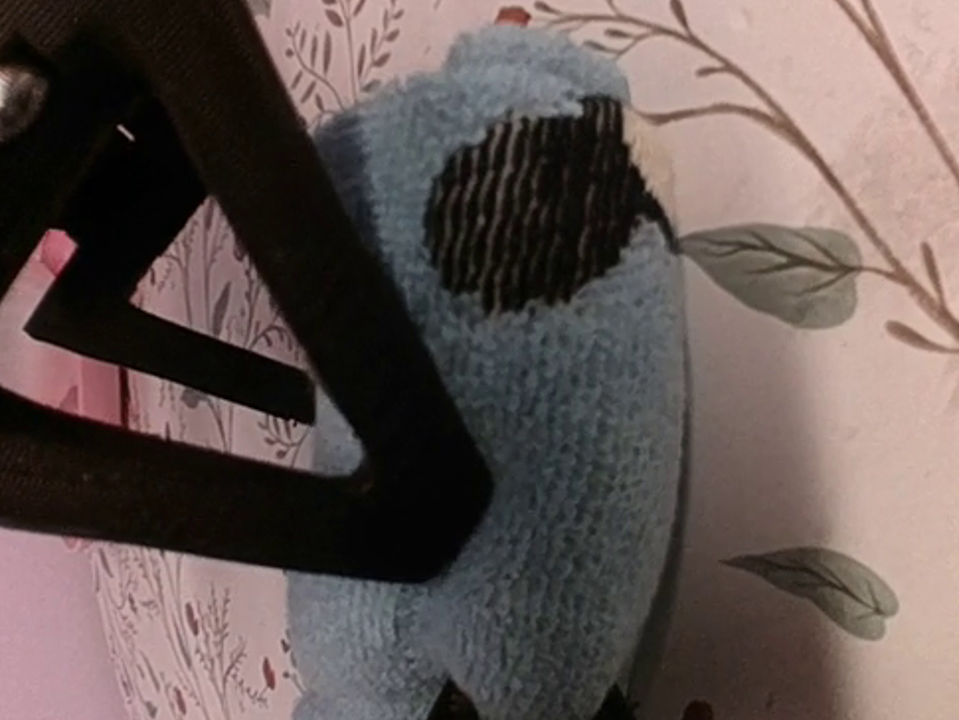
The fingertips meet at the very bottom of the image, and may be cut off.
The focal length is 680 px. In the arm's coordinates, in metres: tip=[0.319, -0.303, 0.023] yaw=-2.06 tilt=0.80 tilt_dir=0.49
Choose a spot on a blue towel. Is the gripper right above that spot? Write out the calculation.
Blue towel: pixel (503, 180)
Going straight down, the gripper lands at: (608, 660)
Gap right in the picture ≈ 0.006 m (measured in the arm's xy plane; from this camera angle, the point appears left of the landing spot)
Gap up in the picture ≈ 0.074 m
Picture right, in the arm's axes = (cos(yaw), sin(yaw)) = (cos(-2.06), sin(-2.06)) = (-0.470, -0.883)
Picture up, in the arm's axes = (-sin(yaw), cos(yaw)) = (0.883, -0.470)
Move = gap right × picture right + gap up × picture up = 0.006 × (-0.470, -0.883) + 0.074 × (0.883, -0.470) = (0.063, -0.040) m
Target = tip + move = (0.319, -0.303) + (0.063, -0.040) = (0.382, -0.343) m
Distance to move = √(0.063² + (-0.040)²) = 0.075 m
Lined up (within 0.02 m)? 0.075 ≥ 0.02, so no
